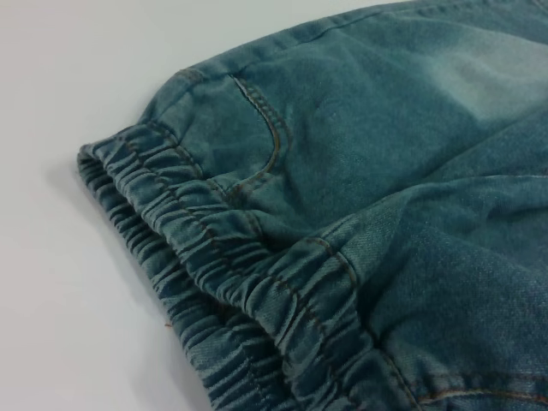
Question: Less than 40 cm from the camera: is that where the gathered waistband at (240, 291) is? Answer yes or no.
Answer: yes

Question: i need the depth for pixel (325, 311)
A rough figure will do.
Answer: 21 cm

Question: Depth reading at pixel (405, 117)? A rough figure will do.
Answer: 34 cm

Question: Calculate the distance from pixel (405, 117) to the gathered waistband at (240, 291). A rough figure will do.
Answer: 18 cm

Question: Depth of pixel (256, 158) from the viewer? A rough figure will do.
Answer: 28 cm

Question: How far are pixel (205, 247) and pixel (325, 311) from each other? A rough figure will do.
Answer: 6 cm

